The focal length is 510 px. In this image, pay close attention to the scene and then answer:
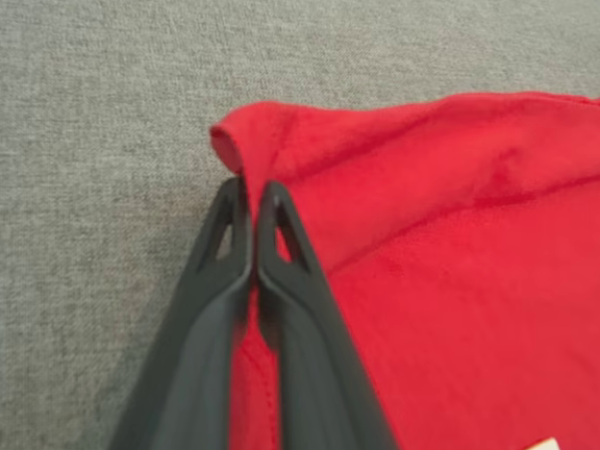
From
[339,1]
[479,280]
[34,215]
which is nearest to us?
[34,215]

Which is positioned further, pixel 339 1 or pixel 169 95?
pixel 339 1

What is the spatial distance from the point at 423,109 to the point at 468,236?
43mm

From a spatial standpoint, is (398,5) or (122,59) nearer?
(122,59)

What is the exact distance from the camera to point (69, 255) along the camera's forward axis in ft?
0.373

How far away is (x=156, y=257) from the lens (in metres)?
0.122

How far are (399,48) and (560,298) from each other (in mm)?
106

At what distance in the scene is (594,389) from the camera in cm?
16.3

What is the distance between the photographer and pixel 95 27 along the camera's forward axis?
0.145 meters

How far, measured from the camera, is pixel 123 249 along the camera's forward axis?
120mm

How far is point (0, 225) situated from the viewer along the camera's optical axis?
110mm

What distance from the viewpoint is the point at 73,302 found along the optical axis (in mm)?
110

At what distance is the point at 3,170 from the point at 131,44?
0.057 metres

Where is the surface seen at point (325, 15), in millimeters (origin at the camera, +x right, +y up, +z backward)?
(10, 82, -194)

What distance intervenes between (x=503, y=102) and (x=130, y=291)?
0.130 metres

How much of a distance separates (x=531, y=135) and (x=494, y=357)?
76 mm

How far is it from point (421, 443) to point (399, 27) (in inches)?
6.10

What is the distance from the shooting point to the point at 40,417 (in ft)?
0.325

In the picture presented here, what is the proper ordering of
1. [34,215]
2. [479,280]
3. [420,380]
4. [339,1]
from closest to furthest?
[34,215] < [420,380] < [479,280] < [339,1]

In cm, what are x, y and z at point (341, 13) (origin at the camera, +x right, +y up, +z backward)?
(1.6, 8.4, -19.9)

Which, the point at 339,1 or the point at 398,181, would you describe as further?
the point at 339,1

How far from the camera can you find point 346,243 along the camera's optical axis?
13.7 cm

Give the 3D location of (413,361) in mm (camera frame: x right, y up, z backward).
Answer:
(29, -35, -141)
